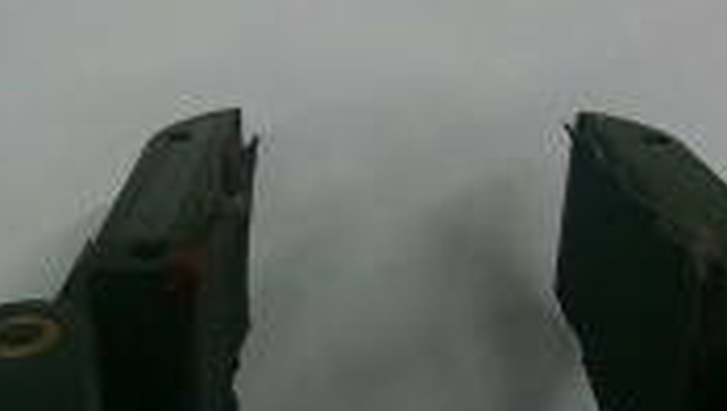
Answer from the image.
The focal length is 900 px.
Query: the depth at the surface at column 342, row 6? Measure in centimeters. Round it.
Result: approximately 14 centimeters
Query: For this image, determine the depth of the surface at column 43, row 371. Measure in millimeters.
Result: approximately 62 millimeters
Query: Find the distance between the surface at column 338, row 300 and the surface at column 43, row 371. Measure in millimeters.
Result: approximately 59 millimeters
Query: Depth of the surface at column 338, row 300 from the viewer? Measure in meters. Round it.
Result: approximately 0.12 meters
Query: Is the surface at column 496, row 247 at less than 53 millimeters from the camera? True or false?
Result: false
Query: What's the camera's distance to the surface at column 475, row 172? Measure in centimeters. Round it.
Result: approximately 13 centimeters
